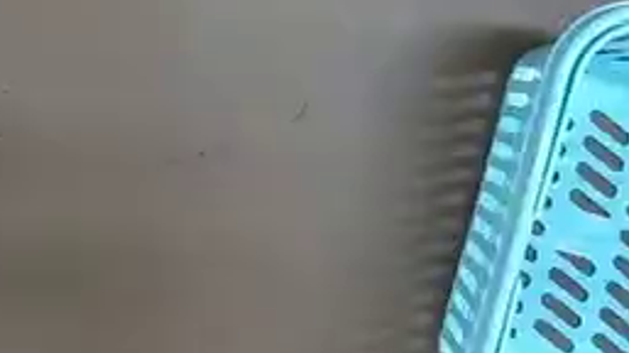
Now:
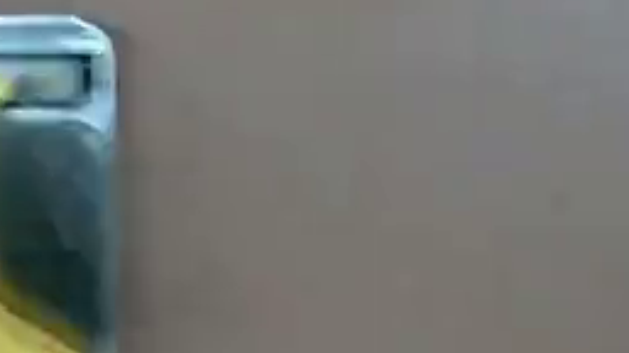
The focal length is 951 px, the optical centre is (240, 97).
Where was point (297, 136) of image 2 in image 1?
out of view
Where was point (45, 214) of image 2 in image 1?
out of view
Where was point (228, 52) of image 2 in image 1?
out of view
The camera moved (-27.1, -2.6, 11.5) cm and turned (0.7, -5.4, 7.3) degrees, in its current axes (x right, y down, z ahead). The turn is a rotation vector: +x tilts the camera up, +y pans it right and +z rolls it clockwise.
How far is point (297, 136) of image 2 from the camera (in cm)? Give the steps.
Same point in image 1: out of view, so can't triangulate
Depth ~ 53.0 cm
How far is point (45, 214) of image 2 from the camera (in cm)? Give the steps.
Same point in image 1: out of view, so can't triangulate
Depth ~ 51.5 cm
